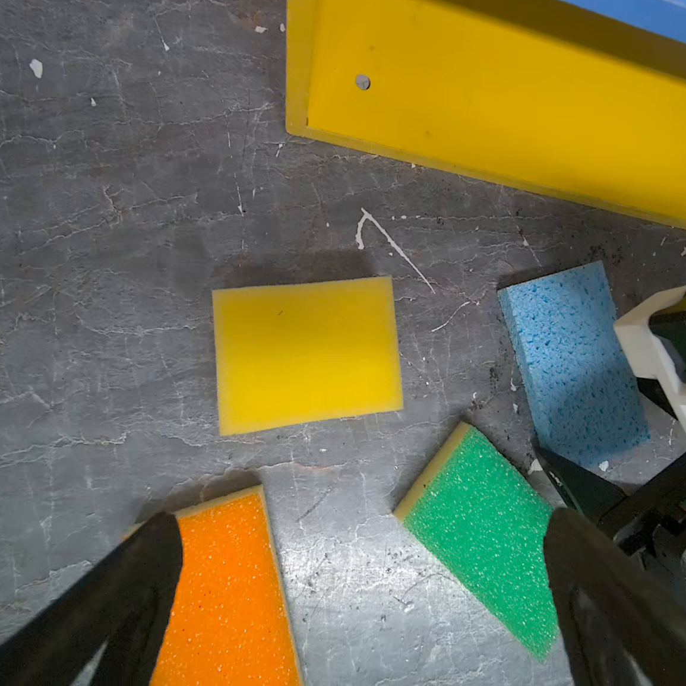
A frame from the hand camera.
Prompt: Name the object, the light blue sponge near (589, 420) or the orange sponge near (229, 642), that is farther from the gripper's fingertips.
Response: light blue sponge

Prompt: Which one, the bright green sponge near (470, 509) or the yellow sponge near (304, 340), is farther from the gripper's fingertips?
Response: bright green sponge

